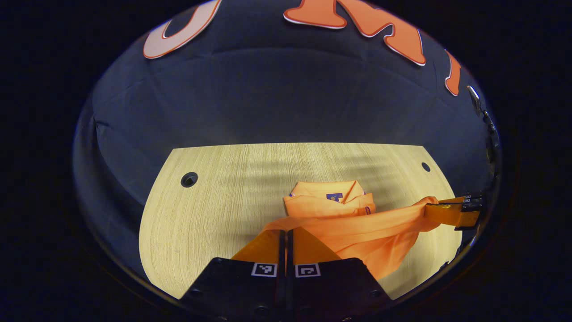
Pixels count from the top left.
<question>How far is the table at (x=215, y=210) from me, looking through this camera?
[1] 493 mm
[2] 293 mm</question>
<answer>[2]</answer>
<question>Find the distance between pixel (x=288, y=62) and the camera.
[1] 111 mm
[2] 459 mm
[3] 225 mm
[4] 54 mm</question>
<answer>[3]</answer>
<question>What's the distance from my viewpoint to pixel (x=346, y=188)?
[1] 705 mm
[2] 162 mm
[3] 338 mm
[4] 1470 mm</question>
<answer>[3]</answer>
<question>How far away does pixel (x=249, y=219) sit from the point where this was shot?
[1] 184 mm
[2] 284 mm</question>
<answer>[2]</answer>
